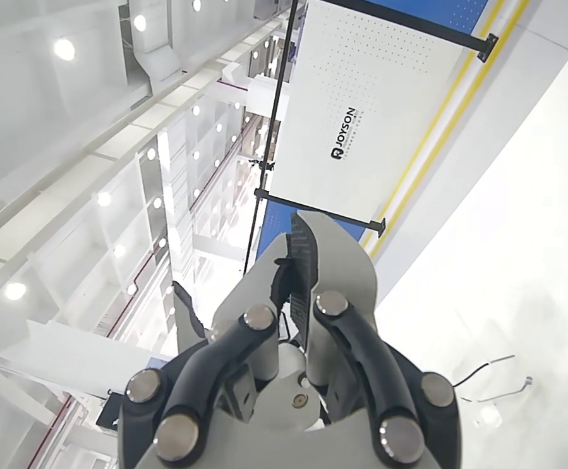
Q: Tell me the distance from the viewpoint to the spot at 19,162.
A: About 224.6 centimetres.
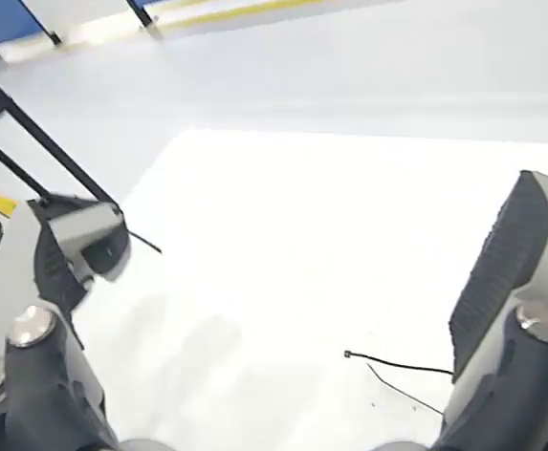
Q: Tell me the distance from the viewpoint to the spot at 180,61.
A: About 211.5 centimetres.
